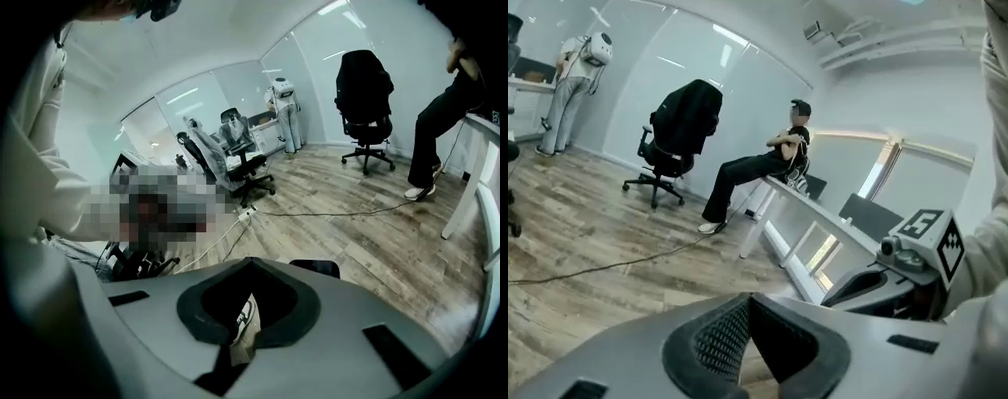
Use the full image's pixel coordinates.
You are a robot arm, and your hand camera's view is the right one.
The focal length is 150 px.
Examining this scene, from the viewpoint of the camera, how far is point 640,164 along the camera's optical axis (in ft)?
5.861

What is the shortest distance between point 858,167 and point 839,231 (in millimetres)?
1221

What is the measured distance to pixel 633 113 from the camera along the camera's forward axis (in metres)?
1.532

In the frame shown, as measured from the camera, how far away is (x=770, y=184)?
1387 mm

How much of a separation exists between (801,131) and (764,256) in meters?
1.303

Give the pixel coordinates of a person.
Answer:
(758, 166)

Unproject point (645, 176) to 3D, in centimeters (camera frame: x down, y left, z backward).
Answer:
(-30.1, 129.3, -153.5)

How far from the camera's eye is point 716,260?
112.0 centimetres

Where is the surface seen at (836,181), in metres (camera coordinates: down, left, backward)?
(-0.217, -0.885, -1.678)

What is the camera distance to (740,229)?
188.7 cm

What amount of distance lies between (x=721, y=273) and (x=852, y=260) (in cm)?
114.3

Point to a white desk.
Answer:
[816, 222]

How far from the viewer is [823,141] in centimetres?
212.0

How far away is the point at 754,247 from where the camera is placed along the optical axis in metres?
1.640

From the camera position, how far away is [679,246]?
103.1cm

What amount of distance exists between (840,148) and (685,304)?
216.8 cm

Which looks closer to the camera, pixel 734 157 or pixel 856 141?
pixel 856 141
